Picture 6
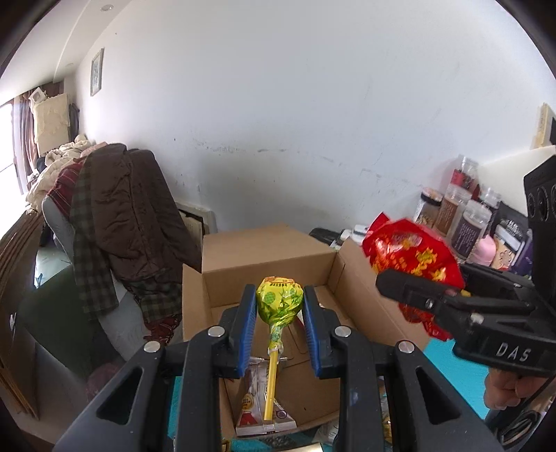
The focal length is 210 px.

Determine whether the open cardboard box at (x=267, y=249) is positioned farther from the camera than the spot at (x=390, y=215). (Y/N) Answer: N.
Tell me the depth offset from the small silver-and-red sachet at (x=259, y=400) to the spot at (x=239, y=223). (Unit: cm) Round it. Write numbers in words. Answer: Sixty centimetres.
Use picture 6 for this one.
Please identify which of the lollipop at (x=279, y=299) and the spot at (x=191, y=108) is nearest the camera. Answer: The lollipop at (x=279, y=299).
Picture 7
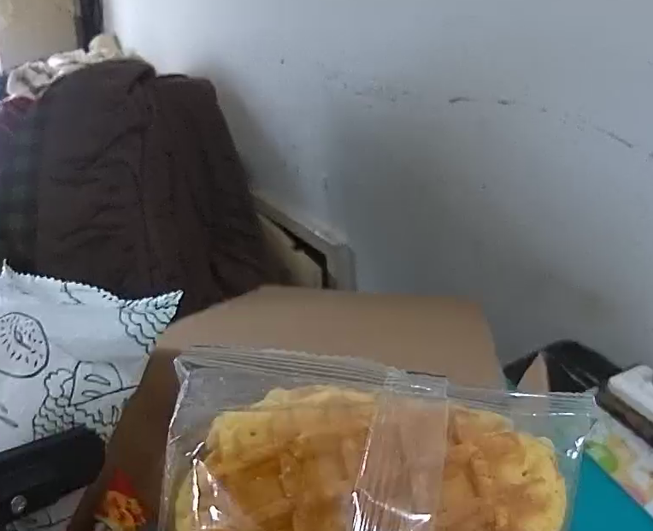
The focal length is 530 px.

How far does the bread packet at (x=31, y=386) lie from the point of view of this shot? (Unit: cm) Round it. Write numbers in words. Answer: Thirteen centimetres.
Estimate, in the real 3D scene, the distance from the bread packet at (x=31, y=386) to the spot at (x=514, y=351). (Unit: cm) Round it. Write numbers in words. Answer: Fifty-three centimetres.
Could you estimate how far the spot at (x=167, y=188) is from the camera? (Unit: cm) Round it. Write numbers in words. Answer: Seventy-four centimetres.
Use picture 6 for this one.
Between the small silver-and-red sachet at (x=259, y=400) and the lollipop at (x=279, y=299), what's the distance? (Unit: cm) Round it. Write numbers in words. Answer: Eighteen centimetres.
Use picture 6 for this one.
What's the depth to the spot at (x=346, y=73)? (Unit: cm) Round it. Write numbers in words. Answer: Thirty-eight centimetres.
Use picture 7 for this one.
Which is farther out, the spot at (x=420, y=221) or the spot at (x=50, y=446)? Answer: The spot at (x=420, y=221).
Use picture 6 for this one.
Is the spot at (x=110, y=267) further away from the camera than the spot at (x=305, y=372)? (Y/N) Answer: Y.
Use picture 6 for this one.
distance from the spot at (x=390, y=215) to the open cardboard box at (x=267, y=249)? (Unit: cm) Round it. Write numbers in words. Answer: Thirty-five centimetres.
